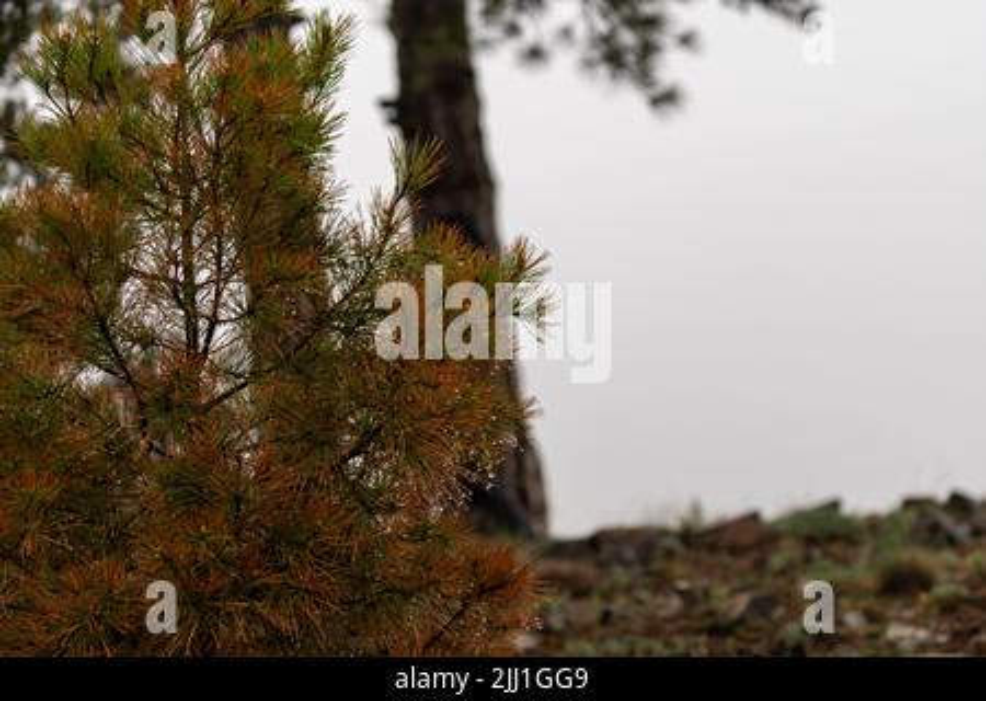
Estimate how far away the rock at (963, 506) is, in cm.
1168.0
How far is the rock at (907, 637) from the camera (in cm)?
832.8
